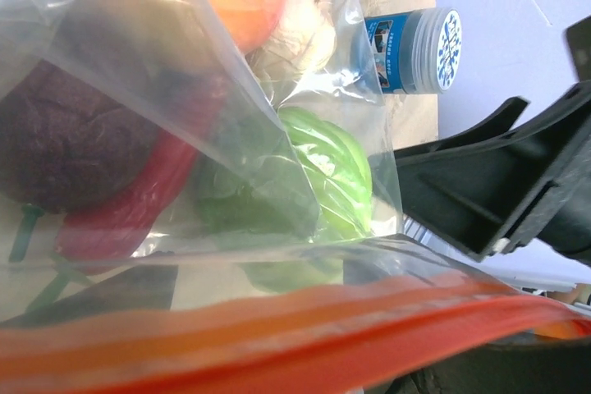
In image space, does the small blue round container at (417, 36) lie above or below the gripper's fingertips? above
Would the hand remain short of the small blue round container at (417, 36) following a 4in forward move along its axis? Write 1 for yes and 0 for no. 1
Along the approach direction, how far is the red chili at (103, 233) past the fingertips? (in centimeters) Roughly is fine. 1cm
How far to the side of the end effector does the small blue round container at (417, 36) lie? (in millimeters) 111mm right
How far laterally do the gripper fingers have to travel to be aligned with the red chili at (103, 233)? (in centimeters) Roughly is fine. 7cm left
